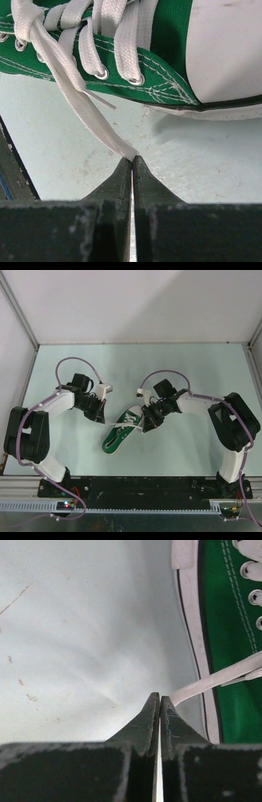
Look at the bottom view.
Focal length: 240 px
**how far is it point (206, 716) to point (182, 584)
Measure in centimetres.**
10.7 centimetres

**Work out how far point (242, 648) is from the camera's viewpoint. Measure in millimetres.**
150 millimetres

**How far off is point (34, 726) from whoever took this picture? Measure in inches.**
6.7 inches

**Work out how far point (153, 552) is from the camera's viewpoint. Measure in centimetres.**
14.9 centimetres

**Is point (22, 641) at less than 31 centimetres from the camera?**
yes

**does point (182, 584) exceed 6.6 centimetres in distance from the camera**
yes

